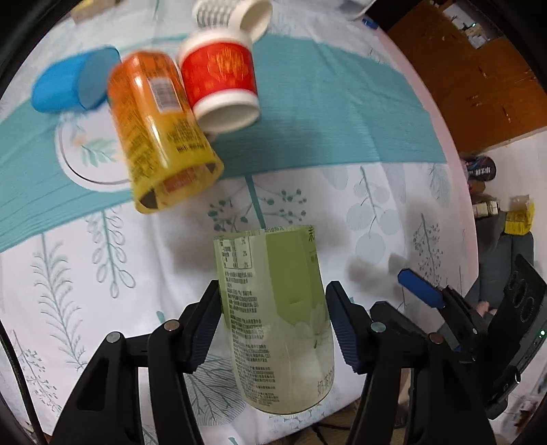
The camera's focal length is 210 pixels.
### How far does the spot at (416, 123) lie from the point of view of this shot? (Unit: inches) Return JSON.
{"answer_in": 10.8}

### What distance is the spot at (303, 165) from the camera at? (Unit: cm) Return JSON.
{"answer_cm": 18.8}

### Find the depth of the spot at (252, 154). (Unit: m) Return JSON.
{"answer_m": 0.174}

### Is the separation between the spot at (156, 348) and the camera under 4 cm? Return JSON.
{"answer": false}

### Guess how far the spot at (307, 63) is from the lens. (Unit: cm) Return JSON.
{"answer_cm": 21.1}

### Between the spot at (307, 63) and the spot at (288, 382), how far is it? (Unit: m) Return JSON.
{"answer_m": 0.326}

